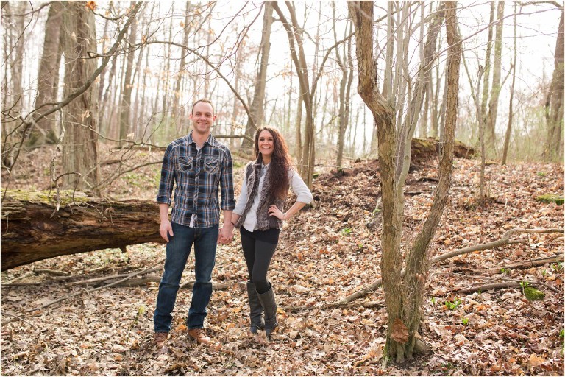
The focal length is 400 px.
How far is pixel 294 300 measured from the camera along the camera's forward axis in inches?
207

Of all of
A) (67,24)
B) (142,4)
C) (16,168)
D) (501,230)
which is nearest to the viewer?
(142,4)

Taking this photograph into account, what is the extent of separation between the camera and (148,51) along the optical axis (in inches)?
834

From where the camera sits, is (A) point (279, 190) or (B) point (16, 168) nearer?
(A) point (279, 190)

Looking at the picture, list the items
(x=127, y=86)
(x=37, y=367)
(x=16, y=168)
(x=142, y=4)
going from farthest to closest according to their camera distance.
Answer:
(x=127, y=86), (x=16, y=168), (x=142, y=4), (x=37, y=367)

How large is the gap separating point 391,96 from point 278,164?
1.35 metres

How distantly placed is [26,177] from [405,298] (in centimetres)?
1068

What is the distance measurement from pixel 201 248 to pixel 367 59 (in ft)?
7.89

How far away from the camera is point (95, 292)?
5.44m

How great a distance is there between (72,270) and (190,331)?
3022 mm

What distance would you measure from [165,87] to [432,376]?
42.0 feet

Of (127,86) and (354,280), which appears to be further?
(127,86)

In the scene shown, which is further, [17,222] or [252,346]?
[17,222]

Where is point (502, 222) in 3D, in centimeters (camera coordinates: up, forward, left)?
(-56, 651, -359)

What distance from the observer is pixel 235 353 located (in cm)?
392

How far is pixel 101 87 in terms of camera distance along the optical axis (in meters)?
18.8

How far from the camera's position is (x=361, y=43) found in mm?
3131

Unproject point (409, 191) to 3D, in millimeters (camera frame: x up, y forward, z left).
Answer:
(-57, 8875, -2829)

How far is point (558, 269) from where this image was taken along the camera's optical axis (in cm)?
457

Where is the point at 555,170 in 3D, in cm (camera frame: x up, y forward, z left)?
(42, 919, -631)

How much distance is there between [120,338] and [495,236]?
5322 millimetres

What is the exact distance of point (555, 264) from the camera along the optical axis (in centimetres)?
469

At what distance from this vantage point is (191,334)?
4152 mm
